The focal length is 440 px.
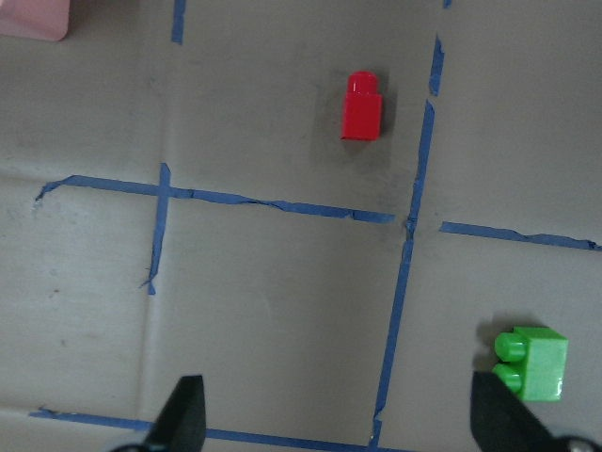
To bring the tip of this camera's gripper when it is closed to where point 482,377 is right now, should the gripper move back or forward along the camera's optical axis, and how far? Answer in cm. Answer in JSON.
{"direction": "back", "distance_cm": 2.3}

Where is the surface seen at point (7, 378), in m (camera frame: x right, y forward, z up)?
(-0.298, 0.438, -0.153)

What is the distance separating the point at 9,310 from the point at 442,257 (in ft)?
1.402

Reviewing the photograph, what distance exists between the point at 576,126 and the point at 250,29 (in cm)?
31.5

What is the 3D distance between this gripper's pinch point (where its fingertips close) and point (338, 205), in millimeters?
270

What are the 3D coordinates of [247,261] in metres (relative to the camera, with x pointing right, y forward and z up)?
(-0.053, 0.424, -0.034)

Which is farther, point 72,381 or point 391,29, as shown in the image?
point 72,381

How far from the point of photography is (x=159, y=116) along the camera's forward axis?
1.326 ft

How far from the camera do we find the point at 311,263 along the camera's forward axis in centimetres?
42.5

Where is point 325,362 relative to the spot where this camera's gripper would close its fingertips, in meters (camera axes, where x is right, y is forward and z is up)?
(0.011, 0.280, -0.079)

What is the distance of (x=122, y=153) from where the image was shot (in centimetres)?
40.8

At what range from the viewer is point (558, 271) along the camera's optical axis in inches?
16.90

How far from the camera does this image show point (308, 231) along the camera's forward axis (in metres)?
0.421

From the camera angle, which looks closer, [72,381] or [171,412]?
[171,412]

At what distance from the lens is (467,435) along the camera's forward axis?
1.486ft

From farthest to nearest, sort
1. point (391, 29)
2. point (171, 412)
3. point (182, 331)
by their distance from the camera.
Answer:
1. point (182, 331)
2. point (391, 29)
3. point (171, 412)

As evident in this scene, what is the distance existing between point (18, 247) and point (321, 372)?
1.048ft

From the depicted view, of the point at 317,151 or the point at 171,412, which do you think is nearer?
the point at 171,412

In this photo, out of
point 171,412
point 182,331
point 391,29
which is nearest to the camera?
point 171,412

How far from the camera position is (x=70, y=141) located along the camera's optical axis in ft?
1.333

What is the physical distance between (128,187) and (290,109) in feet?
0.554

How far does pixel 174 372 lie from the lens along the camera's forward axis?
0.439 meters

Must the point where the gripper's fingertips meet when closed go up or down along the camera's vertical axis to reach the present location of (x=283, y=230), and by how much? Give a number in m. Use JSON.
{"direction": "up", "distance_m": 0.054}

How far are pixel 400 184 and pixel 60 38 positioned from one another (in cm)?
33.4

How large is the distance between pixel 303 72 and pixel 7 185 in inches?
11.73

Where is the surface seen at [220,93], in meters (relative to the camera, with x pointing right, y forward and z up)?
(-0.076, 0.402, 0.121)

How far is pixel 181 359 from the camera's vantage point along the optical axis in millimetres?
437
